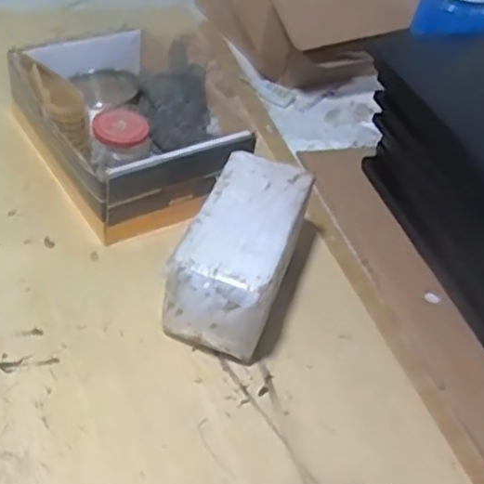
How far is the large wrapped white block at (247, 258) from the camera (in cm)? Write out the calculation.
Edge pixels: (269, 159), (197, 344)
Real size ≈ 21.2 cm
Size in pixels = √((269 - 197)² + (344 - 159)²) = 199 px
Focal length ≈ 660 px
Distance from the camera = focal length · real size / size in pixels = 660 · 21.2 / 199 = 70.3 cm
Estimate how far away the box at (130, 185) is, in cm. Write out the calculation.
Edge pixels: (9, 50), (190, 217)
Real size ≈ 31.3 cm
Size in pixels = √((190 - 9)² + (217 - 50)²) = 246 px
Distance from the camera = focal length · real size / size in pixels = 660 · 31.3 / 246 = 84.0 cm
